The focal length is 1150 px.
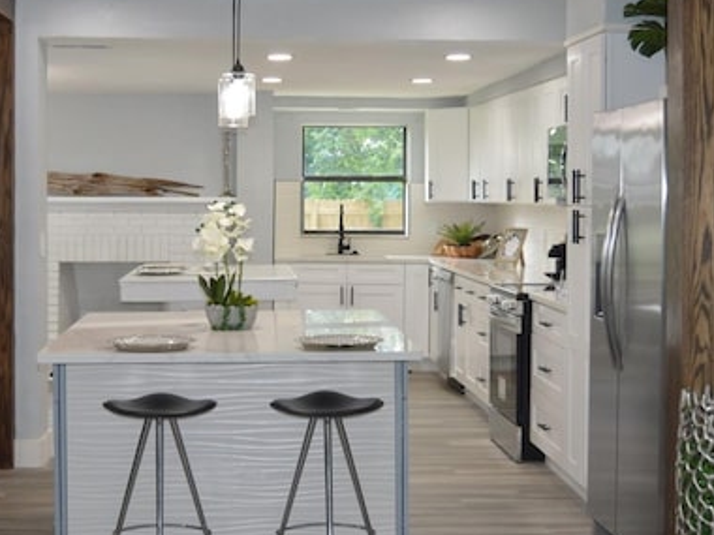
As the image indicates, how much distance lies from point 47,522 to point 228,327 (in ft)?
4.19

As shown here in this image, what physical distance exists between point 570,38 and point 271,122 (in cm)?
450

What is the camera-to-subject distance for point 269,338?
4.36 meters

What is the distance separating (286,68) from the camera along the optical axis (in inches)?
309

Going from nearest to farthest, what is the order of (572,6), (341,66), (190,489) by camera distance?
(190,489) < (572,6) < (341,66)

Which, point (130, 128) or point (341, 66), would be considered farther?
point (130, 128)

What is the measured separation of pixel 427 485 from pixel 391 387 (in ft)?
5.67

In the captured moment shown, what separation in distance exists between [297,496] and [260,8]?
290 centimetres

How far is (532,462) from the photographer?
6281 mm

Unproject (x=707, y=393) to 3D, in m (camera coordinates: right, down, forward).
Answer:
(0.95, 0.34, 3.23)

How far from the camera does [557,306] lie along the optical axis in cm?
567

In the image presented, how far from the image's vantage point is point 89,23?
5907 millimetres

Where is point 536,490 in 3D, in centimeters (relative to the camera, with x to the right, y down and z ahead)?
(87, 108, 570)

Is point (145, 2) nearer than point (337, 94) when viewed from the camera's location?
Yes

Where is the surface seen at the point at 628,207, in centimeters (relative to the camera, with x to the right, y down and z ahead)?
(103, -23, 444)

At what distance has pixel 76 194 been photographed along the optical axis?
954 cm

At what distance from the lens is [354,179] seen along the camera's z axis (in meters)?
10.3

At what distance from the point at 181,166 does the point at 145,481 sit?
5.96 metres

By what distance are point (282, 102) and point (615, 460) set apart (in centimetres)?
605

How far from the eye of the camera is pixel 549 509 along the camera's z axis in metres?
5.35

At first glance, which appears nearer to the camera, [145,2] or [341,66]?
[145,2]

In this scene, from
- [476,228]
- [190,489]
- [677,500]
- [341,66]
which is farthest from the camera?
[476,228]

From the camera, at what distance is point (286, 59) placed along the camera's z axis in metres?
7.28
